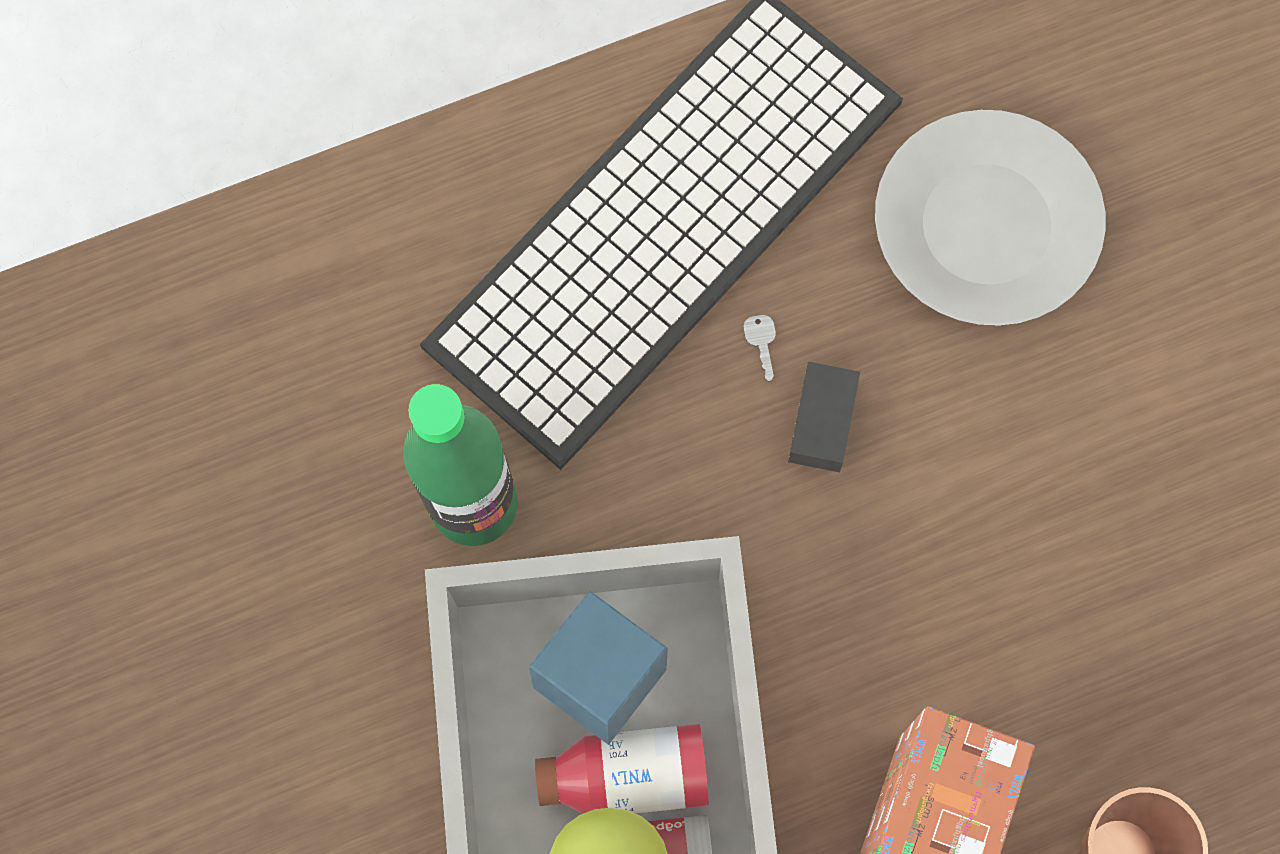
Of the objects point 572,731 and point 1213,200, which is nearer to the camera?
point 572,731

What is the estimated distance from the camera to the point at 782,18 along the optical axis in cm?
147.0

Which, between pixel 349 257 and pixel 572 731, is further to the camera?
pixel 349 257

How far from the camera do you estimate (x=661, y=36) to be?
1.483 metres

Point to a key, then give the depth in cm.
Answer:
(761, 339), 141.8 cm

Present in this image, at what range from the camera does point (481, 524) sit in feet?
4.371

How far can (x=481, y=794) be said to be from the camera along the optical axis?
4.398 feet

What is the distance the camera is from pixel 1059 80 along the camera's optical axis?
146.9cm

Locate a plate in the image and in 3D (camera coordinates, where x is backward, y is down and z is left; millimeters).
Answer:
[990, 217], at (-1438, -146, -244)

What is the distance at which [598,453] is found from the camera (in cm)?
140.2

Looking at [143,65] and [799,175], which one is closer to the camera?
[799,175]

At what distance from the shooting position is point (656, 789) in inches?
50.88

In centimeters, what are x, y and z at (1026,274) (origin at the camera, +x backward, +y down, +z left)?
(-142.6, -10.5, -26.7)

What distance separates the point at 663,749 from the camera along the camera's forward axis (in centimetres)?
129.6

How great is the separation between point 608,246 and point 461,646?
0.292m

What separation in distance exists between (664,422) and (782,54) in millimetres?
279

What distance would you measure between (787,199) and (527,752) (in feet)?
1.370

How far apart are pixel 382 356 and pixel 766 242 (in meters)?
0.276

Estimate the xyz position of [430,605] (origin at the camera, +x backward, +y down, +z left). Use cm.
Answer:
(-130.1, 11.2, 13.2)
